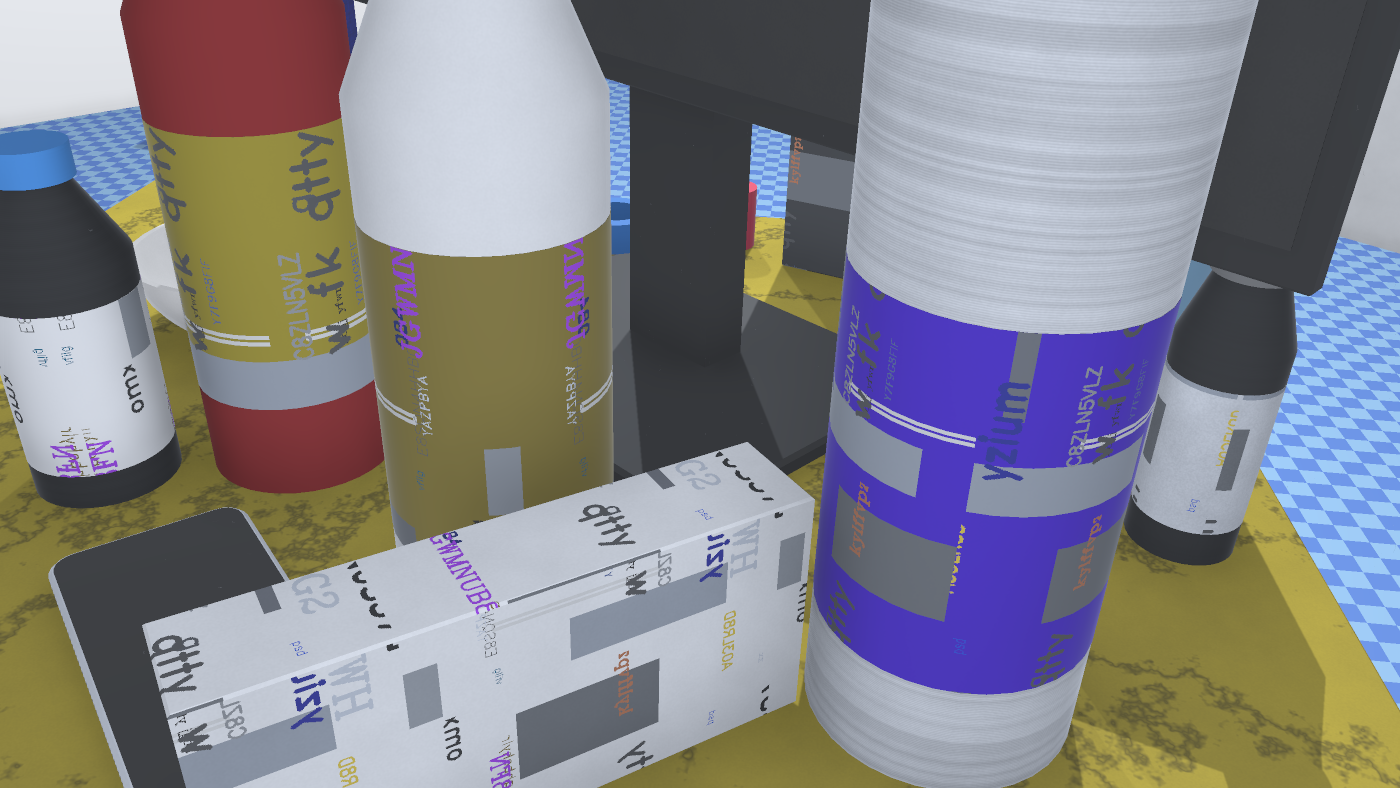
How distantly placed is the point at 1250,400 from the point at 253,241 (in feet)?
1.198

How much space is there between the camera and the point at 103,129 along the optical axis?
3047mm

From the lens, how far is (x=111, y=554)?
16.58 inches

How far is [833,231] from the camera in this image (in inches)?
26.33

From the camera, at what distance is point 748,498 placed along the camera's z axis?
1.100 ft

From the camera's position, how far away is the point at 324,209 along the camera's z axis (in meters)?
0.426

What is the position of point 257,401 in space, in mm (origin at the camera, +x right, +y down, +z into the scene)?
(-174, 3, 450)

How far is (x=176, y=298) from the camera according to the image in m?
0.535

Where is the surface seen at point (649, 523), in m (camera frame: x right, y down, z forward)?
(-0.014, 0.037, 0.323)

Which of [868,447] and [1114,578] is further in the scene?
[1114,578]

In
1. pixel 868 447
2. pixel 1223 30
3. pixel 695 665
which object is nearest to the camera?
pixel 1223 30

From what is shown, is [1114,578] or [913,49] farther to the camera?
[1114,578]

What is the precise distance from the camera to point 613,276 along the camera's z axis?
2.129 ft

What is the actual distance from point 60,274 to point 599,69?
22.7 cm

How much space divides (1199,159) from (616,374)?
0.329m

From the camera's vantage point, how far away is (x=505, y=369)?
33.1 centimetres

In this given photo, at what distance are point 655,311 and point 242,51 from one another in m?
0.239
